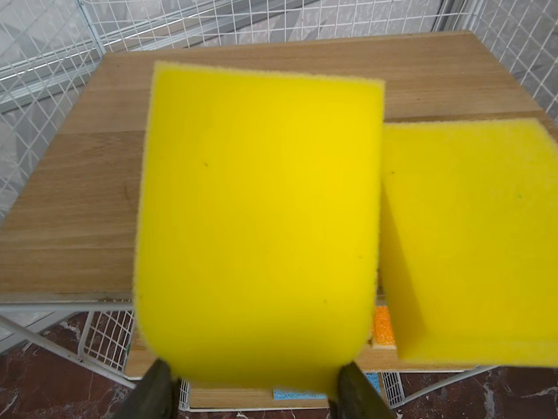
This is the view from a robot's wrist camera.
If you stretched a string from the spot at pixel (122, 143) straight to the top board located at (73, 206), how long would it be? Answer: They're about 4.4 cm apart.
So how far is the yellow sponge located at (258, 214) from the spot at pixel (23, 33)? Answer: ~35.8 cm
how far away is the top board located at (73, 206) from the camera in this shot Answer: It's 14.0 cm away.
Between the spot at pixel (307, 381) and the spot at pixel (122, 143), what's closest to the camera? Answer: The closer one is the spot at pixel (307, 381).
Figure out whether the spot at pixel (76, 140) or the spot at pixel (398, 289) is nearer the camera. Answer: I'd say the spot at pixel (398, 289).
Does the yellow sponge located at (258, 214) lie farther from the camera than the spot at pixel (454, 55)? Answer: no
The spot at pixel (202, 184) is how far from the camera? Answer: I'd say 7.5 cm.
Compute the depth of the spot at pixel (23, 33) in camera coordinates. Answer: About 26.7 cm.
